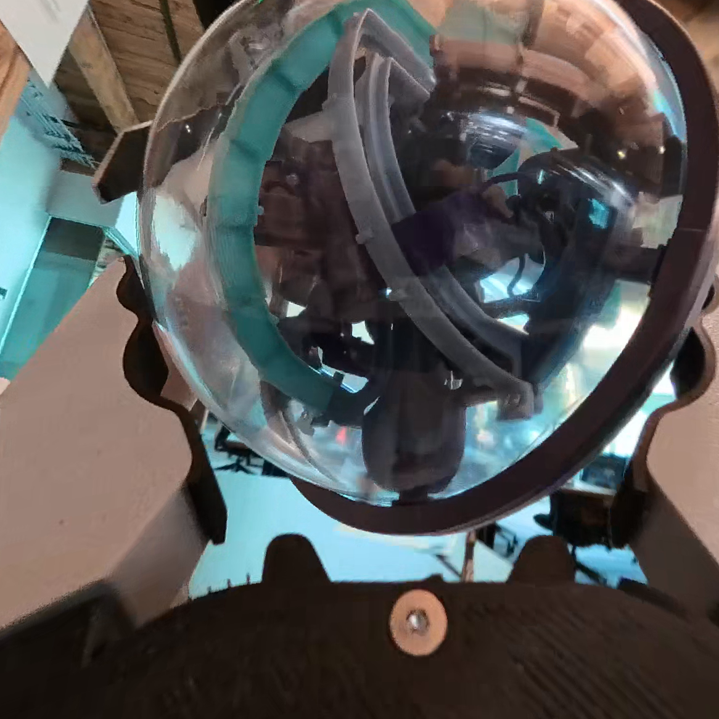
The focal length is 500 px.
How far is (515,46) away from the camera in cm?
9.3

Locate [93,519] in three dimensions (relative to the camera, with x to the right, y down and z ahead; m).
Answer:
(-0.032, 0.019, 0.071)

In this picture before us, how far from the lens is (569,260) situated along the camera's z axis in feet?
0.297

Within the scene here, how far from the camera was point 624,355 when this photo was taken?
0.286 feet

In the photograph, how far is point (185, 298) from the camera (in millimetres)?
113

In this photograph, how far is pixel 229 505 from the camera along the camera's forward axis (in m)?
3.348

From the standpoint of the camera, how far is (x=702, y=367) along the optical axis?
8.3cm

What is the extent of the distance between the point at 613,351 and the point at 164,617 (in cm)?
7.9

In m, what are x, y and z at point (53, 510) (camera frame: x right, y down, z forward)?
(-0.038, 0.018, 0.073)

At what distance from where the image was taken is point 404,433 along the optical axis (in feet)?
0.339

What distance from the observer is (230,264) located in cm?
10.6

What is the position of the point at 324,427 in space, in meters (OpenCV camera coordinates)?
(-0.006, 0.013, 0.109)

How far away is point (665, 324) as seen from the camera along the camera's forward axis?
8.3 cm
